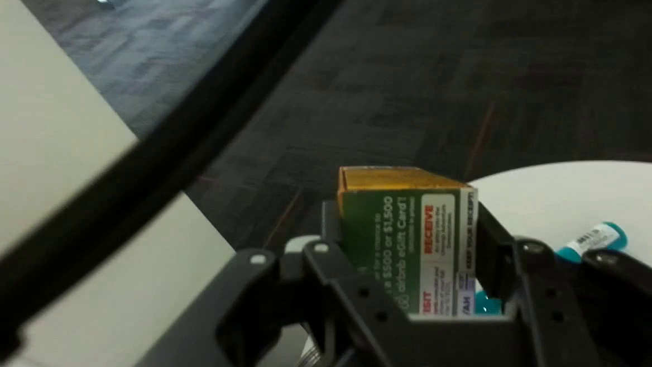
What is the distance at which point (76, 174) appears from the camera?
0.33 m

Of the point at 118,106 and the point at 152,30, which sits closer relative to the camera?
the point at 118,106

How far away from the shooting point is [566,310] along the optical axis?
0.09 meters

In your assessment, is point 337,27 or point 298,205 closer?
point 298,205

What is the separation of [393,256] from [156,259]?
345 millimetres

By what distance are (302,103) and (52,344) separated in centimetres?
182.2

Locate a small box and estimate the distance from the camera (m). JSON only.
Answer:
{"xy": [397, 251], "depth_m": 0.149}

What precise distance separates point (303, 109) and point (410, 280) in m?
1.94

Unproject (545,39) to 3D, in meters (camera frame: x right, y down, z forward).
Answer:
(0.988, -0.649, 1.842)

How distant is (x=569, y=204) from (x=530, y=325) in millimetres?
456

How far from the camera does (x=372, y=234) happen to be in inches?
5.83

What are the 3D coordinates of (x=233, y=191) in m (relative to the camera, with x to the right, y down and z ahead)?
(-0.406, 0.034, 1.797)

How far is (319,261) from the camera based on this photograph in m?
0.12

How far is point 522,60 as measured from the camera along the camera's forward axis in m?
1.79

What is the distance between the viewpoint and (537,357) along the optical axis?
0.07 metres

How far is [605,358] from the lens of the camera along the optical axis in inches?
3.36

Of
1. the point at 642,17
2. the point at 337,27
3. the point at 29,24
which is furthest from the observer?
the point at 337,27

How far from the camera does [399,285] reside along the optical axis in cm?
15.0
